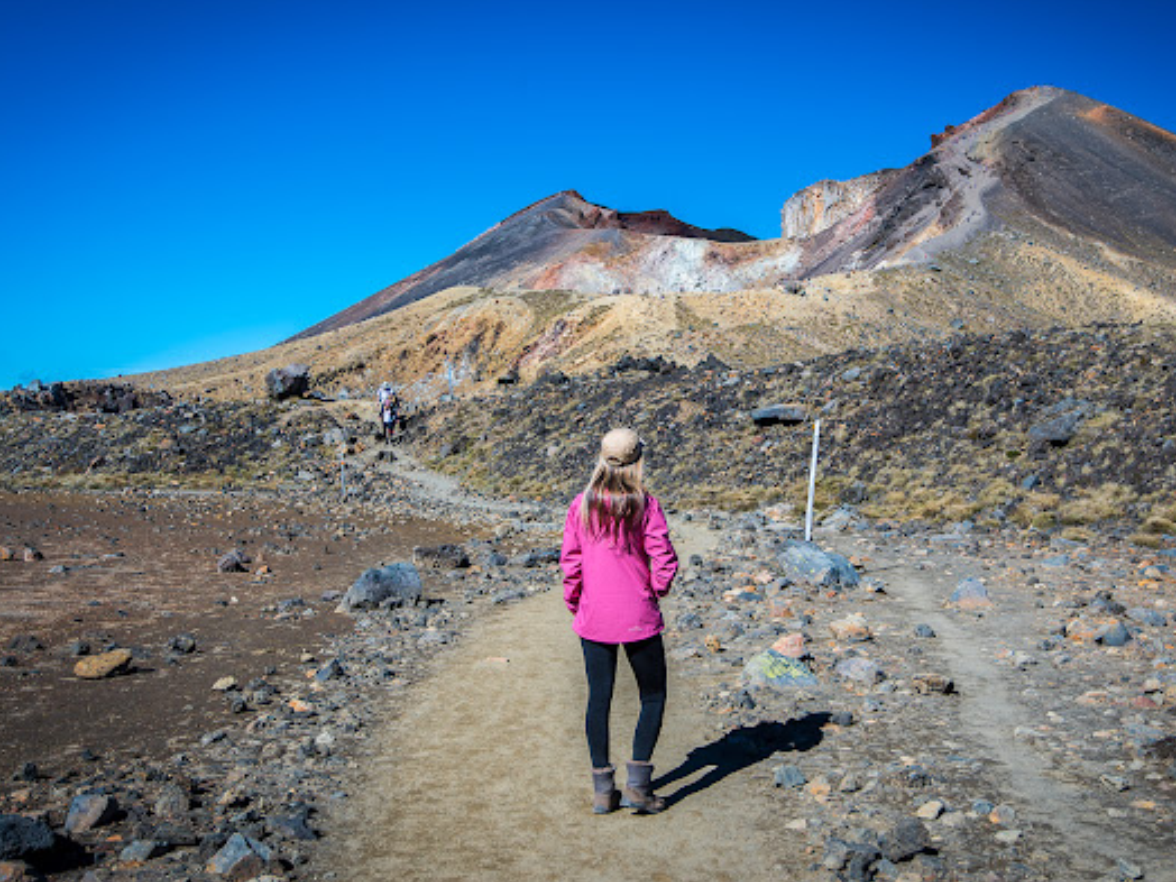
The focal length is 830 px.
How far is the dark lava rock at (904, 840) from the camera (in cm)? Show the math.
Endpoints: (880, 851), (927, 829)
Actual size ~ 26.8 cm
Size in the image = sqrt((927 - 880)**2 + (851 - 829)**2) = 52 px
Distance from the camera = focal length * actual size / size in the image = 830 * 26.8 / 52 = 427.8 cm
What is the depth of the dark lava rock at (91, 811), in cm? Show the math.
Endpoints: (65, 820), (118, 803)
Actual size ~ 31.1 cm
Size in the image = sqrt((118 - 65)**2 + (820 - 803)**2) = 56 px
Distance from the camera = focal length * actual size / size in the image = 830 * 31.1 / 56 = 460.9 cm
